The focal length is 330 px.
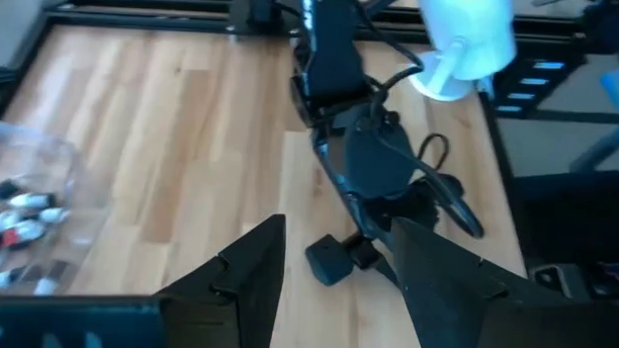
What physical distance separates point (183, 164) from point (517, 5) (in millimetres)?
702

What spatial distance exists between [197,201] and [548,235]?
0.474 metres

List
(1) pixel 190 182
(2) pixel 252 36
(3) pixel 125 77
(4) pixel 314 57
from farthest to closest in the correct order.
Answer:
(2) pixel 252 36 → (3) pixel 125 77 → (1) pixel 190 182 → (4) pixel 314 57

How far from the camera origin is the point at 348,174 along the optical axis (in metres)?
0.273

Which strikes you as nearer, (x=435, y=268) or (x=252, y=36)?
(x=435, y=268)

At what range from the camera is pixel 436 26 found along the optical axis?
1.479 ft

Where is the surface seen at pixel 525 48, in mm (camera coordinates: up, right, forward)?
(236, 405, 603)

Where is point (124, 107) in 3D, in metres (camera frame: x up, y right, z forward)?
(0.101, -0.280, 0.499)

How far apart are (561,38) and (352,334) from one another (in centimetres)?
65.1

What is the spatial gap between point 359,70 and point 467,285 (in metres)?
0.290

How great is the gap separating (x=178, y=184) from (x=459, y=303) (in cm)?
43.1

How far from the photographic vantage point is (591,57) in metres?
0.605

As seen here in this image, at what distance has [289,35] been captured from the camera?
0.574 meters

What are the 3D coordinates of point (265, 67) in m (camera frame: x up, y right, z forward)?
(0.179, -0.074, 0.552)

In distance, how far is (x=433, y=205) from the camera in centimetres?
31.1

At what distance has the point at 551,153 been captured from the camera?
1.634ft

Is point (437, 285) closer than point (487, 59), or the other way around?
point (437, 285)

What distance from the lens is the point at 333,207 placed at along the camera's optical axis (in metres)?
0.440

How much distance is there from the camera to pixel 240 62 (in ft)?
1.817

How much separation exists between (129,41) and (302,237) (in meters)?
0.452

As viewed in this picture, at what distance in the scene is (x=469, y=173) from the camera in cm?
47.6

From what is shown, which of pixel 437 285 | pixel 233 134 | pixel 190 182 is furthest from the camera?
pixel 233 134

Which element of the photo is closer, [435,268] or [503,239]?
[435,268]
